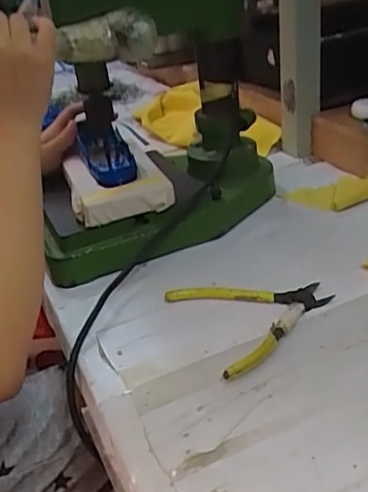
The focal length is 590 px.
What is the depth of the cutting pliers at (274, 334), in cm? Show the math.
Edges: (164, 296), (335, 296)
Actual size across the view ≈ 15.7 cm
Size in the image = 335 - 164 = 171 px
Depth = focal length · actual size / size in the image = 590 · 15.7 / 171 = 54.2 cm
